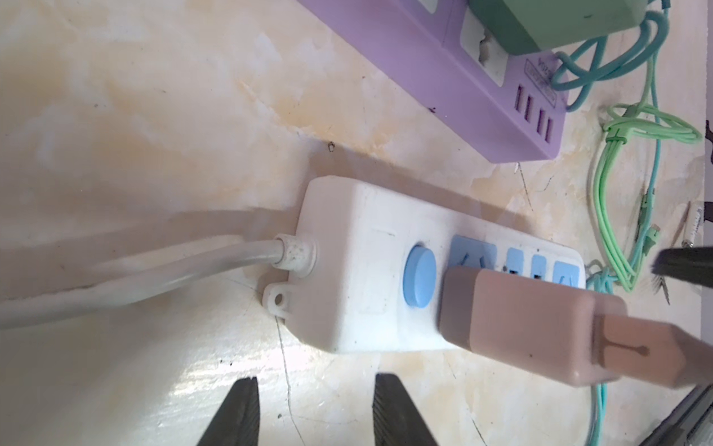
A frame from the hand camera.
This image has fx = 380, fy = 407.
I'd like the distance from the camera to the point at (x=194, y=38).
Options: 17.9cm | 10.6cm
10.6cm
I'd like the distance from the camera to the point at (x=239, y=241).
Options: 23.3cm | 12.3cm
12.3cm
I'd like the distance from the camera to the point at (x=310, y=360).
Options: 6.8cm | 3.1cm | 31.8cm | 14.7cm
14.7cm
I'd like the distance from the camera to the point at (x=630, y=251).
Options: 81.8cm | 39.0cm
39.0cm
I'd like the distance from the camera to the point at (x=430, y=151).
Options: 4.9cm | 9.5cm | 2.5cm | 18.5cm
18.5cm
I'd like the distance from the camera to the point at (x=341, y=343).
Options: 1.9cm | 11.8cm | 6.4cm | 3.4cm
11.8cm
